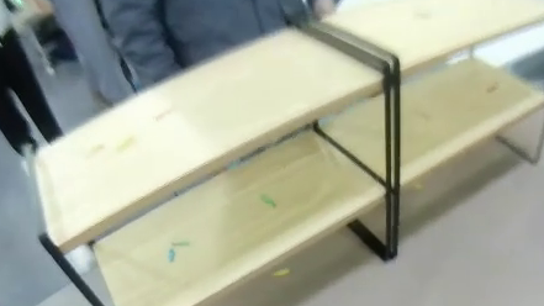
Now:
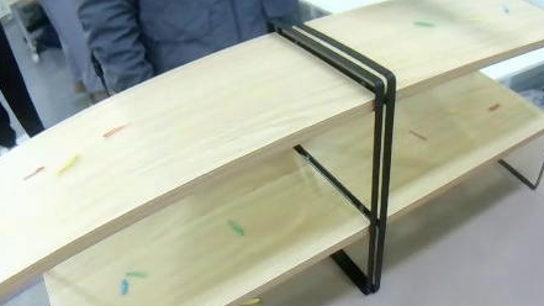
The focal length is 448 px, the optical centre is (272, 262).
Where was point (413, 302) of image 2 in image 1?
[429, 266]
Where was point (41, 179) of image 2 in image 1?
[101, 155]
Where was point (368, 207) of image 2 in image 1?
[383, 178]
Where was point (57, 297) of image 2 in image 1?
[109, 269]
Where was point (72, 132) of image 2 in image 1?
[124, 117]
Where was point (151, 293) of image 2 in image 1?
[195, 258]
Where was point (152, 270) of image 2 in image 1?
[195, 240]
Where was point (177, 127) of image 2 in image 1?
[218, 108]
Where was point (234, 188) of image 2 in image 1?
[264, 167]
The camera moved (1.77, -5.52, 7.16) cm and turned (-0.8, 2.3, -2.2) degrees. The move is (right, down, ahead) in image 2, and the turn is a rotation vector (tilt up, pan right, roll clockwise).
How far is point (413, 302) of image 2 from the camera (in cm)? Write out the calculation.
Same point in image 1: (429, 266)
Lens distortion: too large to triangulate
Depth by eye: about 64.7 cm
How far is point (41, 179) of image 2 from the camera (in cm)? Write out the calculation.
Same point in image 1: (101, 155)
Lens distortion: too large to triangulate
Depth by eye: about 39.9 cm
